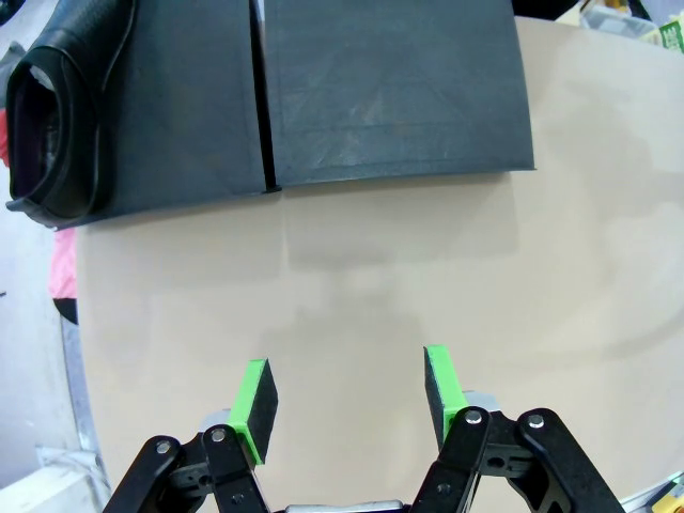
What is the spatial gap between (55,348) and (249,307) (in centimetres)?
144.1

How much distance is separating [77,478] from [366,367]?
1568mm

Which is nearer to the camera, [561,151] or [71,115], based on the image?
[71,115]

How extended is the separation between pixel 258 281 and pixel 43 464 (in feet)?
5.84

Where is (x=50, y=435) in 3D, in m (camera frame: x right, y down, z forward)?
(-1.274, 0.752, 1.215)

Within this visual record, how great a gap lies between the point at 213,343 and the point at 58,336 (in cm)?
138.1

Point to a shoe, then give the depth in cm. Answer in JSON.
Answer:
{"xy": [64, 118], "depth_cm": 20.2}

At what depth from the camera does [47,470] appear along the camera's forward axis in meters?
1.13

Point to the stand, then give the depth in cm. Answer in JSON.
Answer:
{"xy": [395, 96], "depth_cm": 28.3}

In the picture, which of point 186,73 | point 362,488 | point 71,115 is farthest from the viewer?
point 362,488

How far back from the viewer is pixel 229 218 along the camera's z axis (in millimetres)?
355

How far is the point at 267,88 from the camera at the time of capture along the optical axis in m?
0.28

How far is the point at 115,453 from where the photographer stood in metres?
0.34

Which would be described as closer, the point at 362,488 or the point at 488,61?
the point at 488,61

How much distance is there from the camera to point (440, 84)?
0.921 ft

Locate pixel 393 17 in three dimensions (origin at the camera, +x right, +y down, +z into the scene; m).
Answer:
(0.040, -0.198, 0.269)

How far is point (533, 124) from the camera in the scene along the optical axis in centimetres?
35.6

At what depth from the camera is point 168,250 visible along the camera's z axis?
35.4cm

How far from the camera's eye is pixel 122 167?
288 millimetres
